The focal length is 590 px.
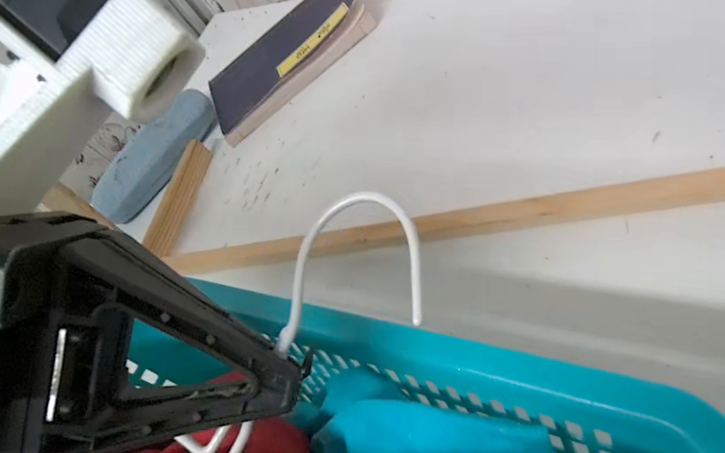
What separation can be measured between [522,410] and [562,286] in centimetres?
14.1

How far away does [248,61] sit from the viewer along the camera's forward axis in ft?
2.27

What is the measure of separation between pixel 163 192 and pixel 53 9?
1.622 feet

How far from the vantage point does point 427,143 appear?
47.2cm

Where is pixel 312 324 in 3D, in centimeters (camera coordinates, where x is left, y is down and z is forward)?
(2.1, 4.3, 27.3)

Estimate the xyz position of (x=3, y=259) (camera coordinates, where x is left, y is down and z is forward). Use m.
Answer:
(0.089, 0.009, 0.161)

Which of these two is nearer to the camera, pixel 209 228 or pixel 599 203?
pixel 599 203

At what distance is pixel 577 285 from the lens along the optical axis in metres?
0.33

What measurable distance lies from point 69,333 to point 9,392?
0.02 metres

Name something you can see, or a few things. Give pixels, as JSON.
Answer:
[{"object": "hanger", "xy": [350, 200]}]

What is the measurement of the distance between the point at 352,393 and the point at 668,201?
0.20 metres

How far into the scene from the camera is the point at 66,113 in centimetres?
18.3

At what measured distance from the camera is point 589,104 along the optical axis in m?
0.40

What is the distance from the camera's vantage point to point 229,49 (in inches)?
30.02

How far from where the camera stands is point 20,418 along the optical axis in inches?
6.94

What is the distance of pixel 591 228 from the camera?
34.5cm

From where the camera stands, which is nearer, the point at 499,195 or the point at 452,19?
the point at 499,195

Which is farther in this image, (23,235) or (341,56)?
(341,56)
